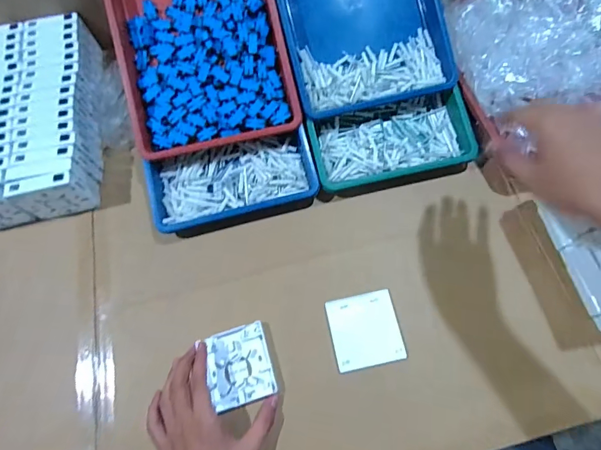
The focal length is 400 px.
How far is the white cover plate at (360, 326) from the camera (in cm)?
51.2
